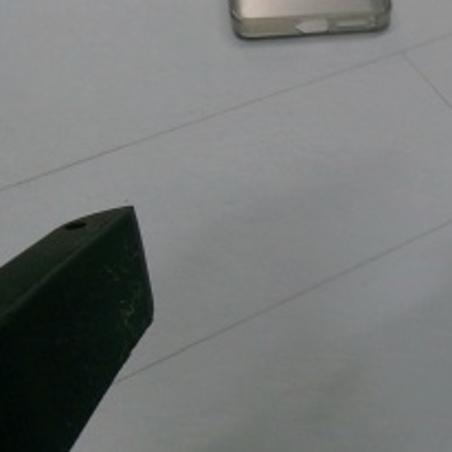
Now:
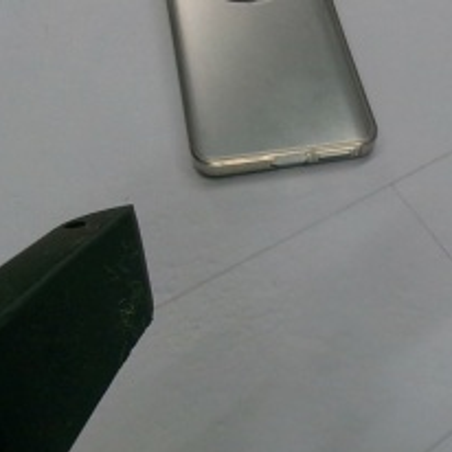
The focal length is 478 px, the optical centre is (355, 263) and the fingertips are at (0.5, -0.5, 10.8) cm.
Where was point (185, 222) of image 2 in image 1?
[221, 69]
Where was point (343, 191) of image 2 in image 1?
[360, 57]
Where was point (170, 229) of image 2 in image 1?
[210, 81]
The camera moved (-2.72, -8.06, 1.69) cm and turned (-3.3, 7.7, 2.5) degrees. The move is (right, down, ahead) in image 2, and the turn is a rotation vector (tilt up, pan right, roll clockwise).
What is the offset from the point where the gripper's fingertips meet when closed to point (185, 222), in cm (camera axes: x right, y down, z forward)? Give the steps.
Same point in image 1: (221, 69)
Lens distortion: small
Corrected for the turn = (221, 69) rotated by (3.3, -7.7, -2.5) degrees = (134, 33)
Parallax in y = 33 − 222 = -189 px
Pixels from centre = 33 − 263 = -230 px
Depth = (focal length × move down − pixels from centre × move ahead) ÷ parallax = (478 × (-8.06) − (-230) × 1.69) ÷ (-189) = (-3852.68 − (-388.7)) ÷ (-189) = -3463.98 ÷ (-189) = 18.3 cm
Right of the camera = (x − centre x) × depth ÷ focal length = (185 − 355) × 18.3 ÷ 478 = -6.5 cm
Down from the camera = (y − centre y) × depth ÷ focal length = (222 − 263) × 18.3 ÷ 478 = -1.6 cm
From the fingertips = (right, down, depth) − fingertips = (-6.5, -1.6, 18.3) − (0.5, -0.5, 10.8) = (-7.0, -1.1, 7.5) cm
Between the fingers? no
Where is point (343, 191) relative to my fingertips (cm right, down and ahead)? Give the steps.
Same point in image 1: (360, 57)
Lens distortion: small
Corrected for the turn = (360, 57) rotated by (3.3, -7.7, -2.5) degrees = (285, 23)
Parallax in y = 23 − 191 = -168 px
Pixels from centre = 23 − 263 = -240 px
Depth = (focal length × move down − pixels from centre × move ahead) ÷ parallax = (478 × (-8.06) − (-240) × 1.69) ÷ (-168) = (-3852.68 − (-405.6)) ÷ (-168) = -3447.08 ÷ (-168) = 20.5 cm
Right of the camera = (x − centre x) × depth ÷ focal length = (343 − 355) × 20.5 ÷ 478 = -0.5 cm
Down from the camera = (y − centre y) × depth ÷ focal length = (191 − 263) × 20.5 ÷ 478 = -3.1 cm
From the fingertips = (right, down, depth) − fingertips = (-0.5, -3.1, 20.5) − (0.5, -0.5, 10.8) = (-1.0, -2.6, 9.7) cm
Between the fingers? no
